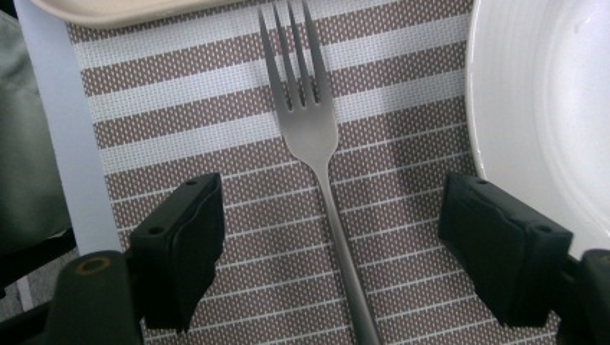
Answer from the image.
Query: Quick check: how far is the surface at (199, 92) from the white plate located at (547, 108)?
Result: about 14.2 centimetres
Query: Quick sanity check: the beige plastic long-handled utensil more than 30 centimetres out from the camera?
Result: not found
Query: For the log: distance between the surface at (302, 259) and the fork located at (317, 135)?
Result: about 5.4 centimetres
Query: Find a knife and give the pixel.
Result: can't see any knife
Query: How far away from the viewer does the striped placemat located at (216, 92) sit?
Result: about 13.2 centimetres
